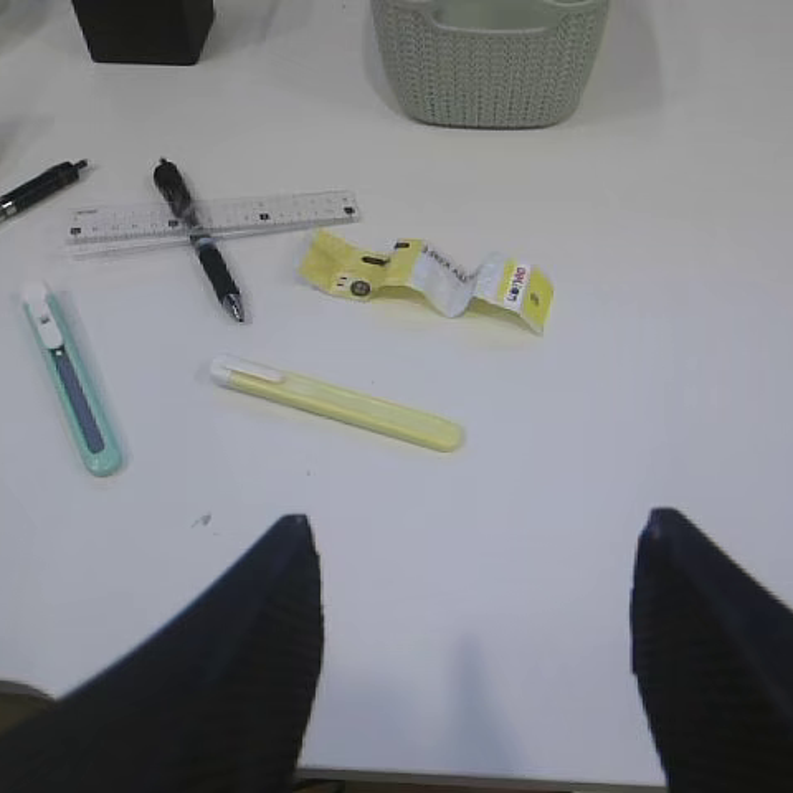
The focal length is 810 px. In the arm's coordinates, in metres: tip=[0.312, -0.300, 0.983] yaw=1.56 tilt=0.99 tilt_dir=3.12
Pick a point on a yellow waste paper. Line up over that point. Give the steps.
Yellow waste paper: pixel (339, 268)
Spot straight below the gripper: (449, 744)
Offset right in the picture ≈ -0.063 m
Offset up in the picture ≈ 0.248 m
Picture right, in the arm's axes = (cos(yaw), sin(yaw)) = (cos(1.56), sin(1.56)) = (0.011, 1.000)
Picture up, in the arm's axes = (-sin(yaw), cos(yaw)) = (-1.000, 0.011)
Move = offset right · picture right + offset up · picture up = -0.063 · (0.011, 1.000) + 0.248 · (-1.000, 0.011) = (-0.249, -0.060) m
Target = tip + move = (0.312, -0.300) + (-0.249, -0.060) = (0.063, -0.360) m
Length of the move = √((-0.249)² + (-0.060)²) = 0.256 m
Lined up before moving (within 0.02 m)? 0.256 ≥ 0.02, so no
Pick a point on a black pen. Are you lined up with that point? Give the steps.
Black pen: pixel (167, 174)
Spot straight below the gripper: (449, 744)
Offset right in the picture ≈ -0.170 m
Offset up in the picture ≈ 0.318 m
Picture right, in the arm's axes = (cos(yaw), sin(yaw)) = (cos(1.56), sin(1.56)) = (0.011, 1.000)
Picture up, in the arm's axes = (-sin(yaw), cos(yaw)) = (-1.000, 0.011)
Move = offset right · picture right + offset up · picture up = -0.170 · (0.011, 1.000) + 0.318 · (-1.000, 0.011) = (-0.320, -0.167) m
Target = tip + move = (0.312, -0.300) + (-0.320, -0.167) = (-0.008, -0.467) m
Length of the move = √((-0.320)² + (-0.167)²) = 0.361 m
Lined up (within 0.02 m)? 0.361 ≥ 0.02, so no
